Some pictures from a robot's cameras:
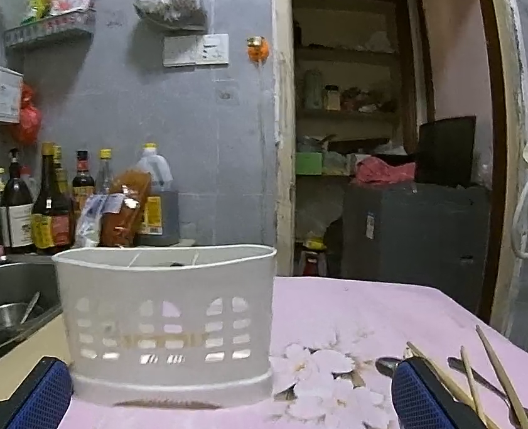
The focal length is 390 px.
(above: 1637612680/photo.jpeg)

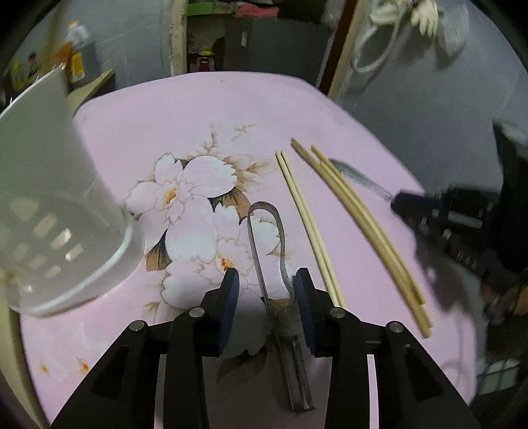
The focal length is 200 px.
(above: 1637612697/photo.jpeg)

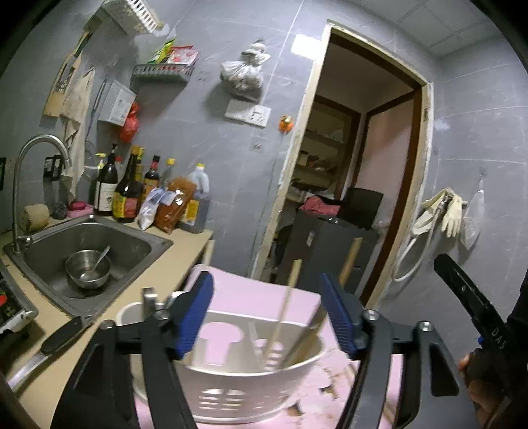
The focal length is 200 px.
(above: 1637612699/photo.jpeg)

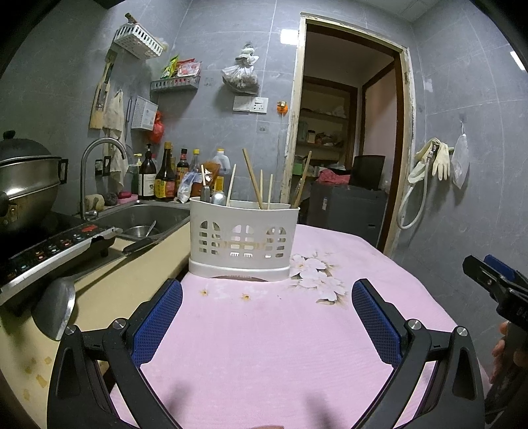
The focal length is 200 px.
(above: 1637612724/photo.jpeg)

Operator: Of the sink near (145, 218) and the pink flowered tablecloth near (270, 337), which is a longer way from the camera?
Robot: The sink
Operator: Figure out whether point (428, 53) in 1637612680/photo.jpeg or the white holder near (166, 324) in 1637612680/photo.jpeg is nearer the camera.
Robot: The white holder near (166, 324) in 1637612680/photo.jpeg
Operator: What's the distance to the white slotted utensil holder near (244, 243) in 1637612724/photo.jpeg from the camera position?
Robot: Approximately 0.32 metres
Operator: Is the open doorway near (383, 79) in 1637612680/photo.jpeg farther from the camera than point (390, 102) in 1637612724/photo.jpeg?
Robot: Yes
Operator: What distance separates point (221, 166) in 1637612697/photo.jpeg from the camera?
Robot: Approximately 0.17 metres
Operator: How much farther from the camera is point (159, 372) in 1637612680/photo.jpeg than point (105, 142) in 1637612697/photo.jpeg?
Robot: 0.11 metres
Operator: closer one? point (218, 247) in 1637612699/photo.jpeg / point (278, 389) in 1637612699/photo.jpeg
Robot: Point (278, 389) in 1637612699/photo.jpeg
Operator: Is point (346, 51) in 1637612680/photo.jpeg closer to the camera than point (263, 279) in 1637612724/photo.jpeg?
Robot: No
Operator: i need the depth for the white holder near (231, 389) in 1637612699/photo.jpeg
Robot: Approximately 0.12 metres
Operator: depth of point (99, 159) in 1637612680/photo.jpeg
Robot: Approximately 0.99 metres
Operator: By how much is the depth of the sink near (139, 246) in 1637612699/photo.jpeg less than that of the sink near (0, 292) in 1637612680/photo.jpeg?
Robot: 0.18 metres
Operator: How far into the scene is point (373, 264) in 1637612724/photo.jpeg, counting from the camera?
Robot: Approximately 0.44 metres
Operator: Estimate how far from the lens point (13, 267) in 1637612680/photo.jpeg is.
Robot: Approximately 0.74 metres
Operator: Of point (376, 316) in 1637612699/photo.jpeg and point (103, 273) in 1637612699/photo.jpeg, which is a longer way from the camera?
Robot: Point (103, 273) in 1637612699/photo.jpeg
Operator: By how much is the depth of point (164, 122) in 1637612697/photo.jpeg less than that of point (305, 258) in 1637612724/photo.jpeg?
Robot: 0.25 metres
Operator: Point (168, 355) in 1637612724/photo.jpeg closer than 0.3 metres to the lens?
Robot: Yes
